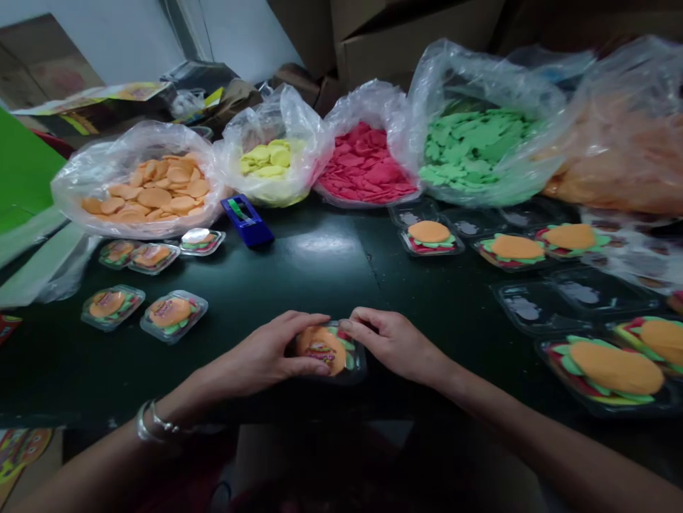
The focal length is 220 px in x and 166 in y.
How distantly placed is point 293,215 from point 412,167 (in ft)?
0.93

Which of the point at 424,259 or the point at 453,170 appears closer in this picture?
the point at 424,259

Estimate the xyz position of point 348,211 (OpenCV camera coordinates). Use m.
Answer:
(0.011, -0.132, 0.509)

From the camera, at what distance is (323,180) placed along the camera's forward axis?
497 millimetres

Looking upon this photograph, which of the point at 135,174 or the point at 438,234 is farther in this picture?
the point at 135,174

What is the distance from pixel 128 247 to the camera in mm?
367

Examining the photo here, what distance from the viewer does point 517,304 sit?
0.37 m

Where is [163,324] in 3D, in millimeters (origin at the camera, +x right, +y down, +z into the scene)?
(-253, 131, 268)

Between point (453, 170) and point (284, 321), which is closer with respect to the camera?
point (284, 321)

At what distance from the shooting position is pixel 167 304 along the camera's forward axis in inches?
10.87

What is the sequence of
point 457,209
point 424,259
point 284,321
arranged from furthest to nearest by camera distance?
point 457,209
point 424,259
point 284,321

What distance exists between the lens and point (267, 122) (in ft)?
1.89

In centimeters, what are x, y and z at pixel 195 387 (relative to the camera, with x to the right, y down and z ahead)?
(-12.8, 15.5, 17.2)

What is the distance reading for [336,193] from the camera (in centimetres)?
49.5

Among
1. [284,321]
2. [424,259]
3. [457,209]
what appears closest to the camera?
[284,321]

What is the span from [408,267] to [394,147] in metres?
0.34

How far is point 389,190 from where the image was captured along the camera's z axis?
1.696 feet

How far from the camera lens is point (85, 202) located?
1.288 feet

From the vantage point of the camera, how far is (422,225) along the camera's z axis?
429 millimetres

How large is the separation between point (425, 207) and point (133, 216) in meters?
0.66

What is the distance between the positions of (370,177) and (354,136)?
21.8 centimetres

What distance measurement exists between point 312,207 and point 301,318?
38.0 cm

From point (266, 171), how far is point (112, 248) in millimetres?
426
